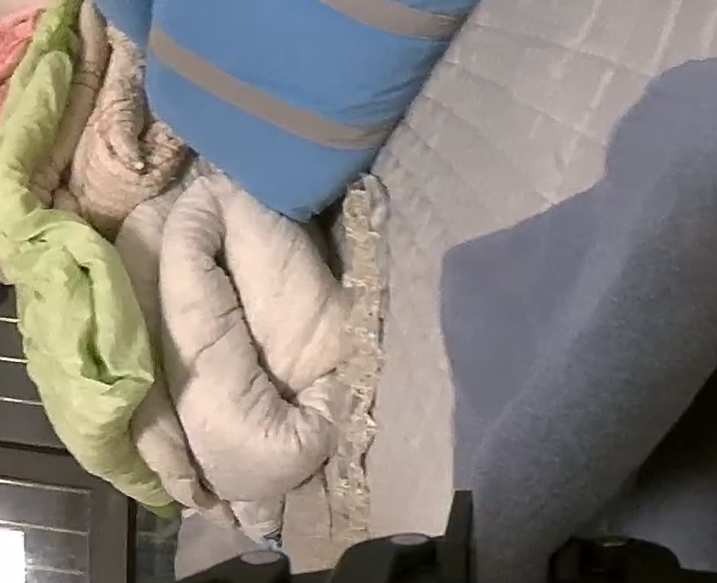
Operator: Find the depth of pixel x=465, y=40.
Robot: 60.9 centimeters
Operator: I'd like the distance from the camera to pixel x=9, y=348.
Robot: 178.9 centimeters
Operator: farther from camera: pixel x=540, y=16 than pixel x=241, y=218?
Robot: no
Operator: Quick check: how far is pixel x=416, y=390 from pixel x=9, y=348?
Robot: 160.1 centimeters
Operator: Depth of pixel x=254, y=501 from the viewer?
Robot: 100.3 centimeters
Operator: From the camera, how far is pixel x=471, y=104?
Robot: 57.4 centimeters
Operator: does pixel x=416, y=390 exceed 100 centimeters in distance from the camera
Robot: no
